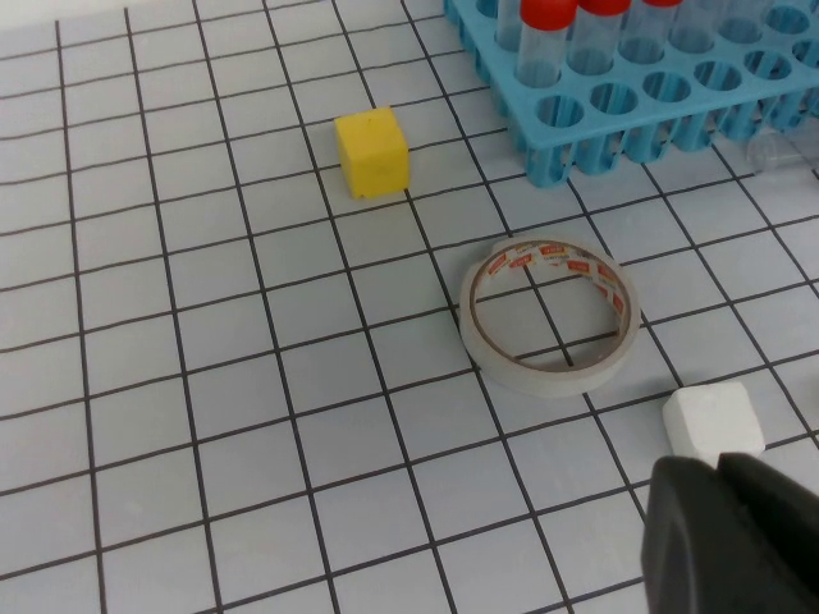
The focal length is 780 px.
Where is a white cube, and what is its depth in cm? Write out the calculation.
Location: (713, 417)
Opposite edges: (668, 434), (755, 413)
Size in the image = sqrt((755 - 668)^2 + (434 - 413)^2) = 89 px
True size ≈ 4.1 cm
Distance from the camera = focal length * true size / size in the image = 780 * 4.1 / 89 = 35.9 cm
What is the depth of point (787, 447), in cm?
38.1
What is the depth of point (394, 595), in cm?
34.4
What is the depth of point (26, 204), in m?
0.480
